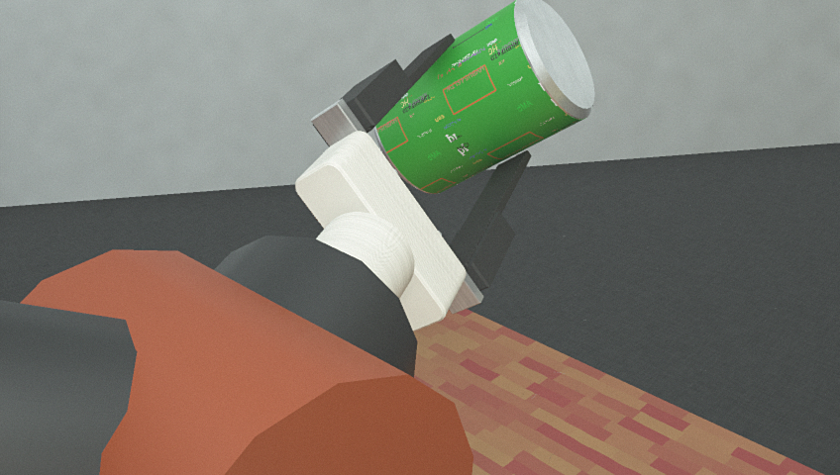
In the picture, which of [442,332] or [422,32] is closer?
[442,332]

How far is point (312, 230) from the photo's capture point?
2.46 m

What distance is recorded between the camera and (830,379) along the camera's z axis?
164.5cm

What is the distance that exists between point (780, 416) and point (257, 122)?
1.75m

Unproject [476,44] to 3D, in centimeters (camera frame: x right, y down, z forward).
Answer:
(3.0, -10.3, 45.3)

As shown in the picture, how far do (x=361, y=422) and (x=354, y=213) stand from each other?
5.70 inches

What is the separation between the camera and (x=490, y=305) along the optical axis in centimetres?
200.3

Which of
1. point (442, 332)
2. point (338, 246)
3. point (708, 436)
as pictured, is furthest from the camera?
point (442, 332)

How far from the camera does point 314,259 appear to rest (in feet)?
0.92

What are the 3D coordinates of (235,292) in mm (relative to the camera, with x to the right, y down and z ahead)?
(-55, 16, 257)

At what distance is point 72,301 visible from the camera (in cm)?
24.7

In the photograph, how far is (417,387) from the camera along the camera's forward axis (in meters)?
0.22

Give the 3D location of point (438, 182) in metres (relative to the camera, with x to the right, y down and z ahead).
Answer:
(0.011, -0.032, 0.496)

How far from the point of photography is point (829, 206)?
7.466ft

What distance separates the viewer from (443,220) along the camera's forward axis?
2431 mm

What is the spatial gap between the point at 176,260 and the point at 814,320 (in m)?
1.81

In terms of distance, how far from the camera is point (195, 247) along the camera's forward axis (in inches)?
95.64

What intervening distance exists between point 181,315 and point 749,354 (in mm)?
1689

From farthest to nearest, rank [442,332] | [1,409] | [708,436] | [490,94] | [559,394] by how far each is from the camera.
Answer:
[442,332]
[559,394]
[708,436]
[490,94]
[1,409]

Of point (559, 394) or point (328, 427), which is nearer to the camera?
point (328, 427)

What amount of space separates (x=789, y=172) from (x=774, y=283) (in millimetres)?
650

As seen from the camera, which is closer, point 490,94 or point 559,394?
point 490,94

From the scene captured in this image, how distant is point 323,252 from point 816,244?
2.08 m
